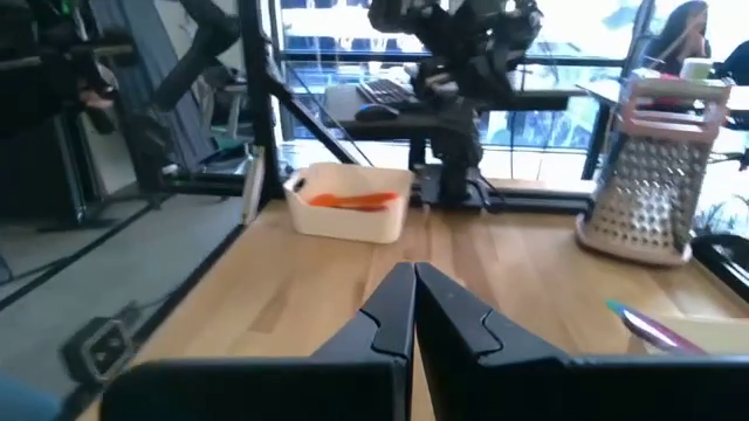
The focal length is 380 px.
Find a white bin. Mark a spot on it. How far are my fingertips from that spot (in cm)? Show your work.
Where the fingertips would meet: at (417, 274), depth: about 10.9 cm
White bin: at (339, 179), depth: about 70.3 cm
Ahead = object depth - fingertip depth = 70.3 - 10.9 = 59.4 cm
Right of the fingertips: about -8.7 cm
Down from the fingertips: about -7.6 cm
Straight-line distance = sqrt(ahead^2 + right^2 + down^2) = sqrt(59.4^2 + (-8.7)^2 + (-7.6)^2) = 60.5 cm
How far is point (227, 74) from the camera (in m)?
2.385
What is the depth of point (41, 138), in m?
2.202
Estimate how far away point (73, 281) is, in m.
1.832
